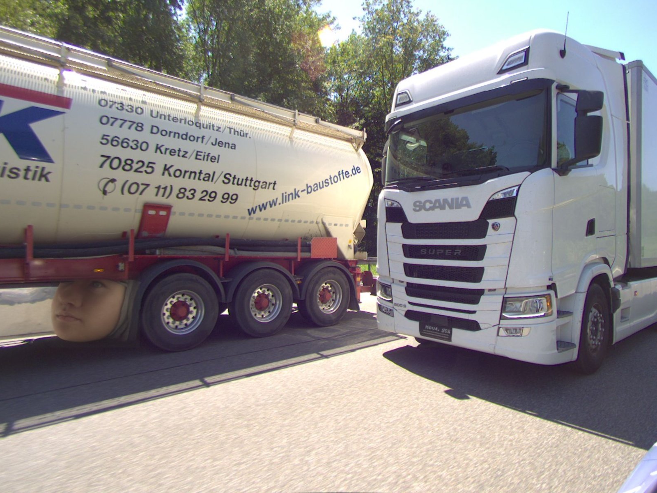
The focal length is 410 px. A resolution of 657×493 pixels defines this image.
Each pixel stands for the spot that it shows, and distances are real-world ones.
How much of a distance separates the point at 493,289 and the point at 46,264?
541cm

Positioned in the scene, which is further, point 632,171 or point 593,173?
point 632,171

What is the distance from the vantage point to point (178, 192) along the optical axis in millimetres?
5696

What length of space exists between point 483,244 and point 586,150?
4.73 ft

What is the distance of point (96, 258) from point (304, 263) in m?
3.52

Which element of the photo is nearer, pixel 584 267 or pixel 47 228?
pixel 584 267

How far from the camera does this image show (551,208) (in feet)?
13.6

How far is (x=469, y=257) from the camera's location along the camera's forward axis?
4.82m

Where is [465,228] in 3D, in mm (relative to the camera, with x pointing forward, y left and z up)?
(4860, -1657, 209)

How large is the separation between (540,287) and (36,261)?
5.86m

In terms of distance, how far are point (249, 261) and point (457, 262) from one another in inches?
129

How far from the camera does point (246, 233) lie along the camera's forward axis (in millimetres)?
6698

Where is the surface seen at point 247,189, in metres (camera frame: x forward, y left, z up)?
(6.34, 1.25, 0.85)

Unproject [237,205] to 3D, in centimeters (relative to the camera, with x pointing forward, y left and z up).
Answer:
(633, 140, 61)

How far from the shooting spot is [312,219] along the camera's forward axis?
7.26 m

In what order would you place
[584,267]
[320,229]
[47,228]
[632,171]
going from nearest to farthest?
[584,267] < [47,228] < [632,171] < [320,229]

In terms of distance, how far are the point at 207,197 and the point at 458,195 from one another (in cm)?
343

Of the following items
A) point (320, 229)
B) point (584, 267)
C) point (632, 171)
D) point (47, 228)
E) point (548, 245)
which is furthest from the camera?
point (320, 229)

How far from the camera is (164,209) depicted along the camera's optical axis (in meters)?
5.64

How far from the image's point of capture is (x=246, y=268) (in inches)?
262

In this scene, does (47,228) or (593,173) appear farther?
(47,228)

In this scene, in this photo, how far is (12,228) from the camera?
15.9 ft

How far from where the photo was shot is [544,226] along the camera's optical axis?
13.6 feet
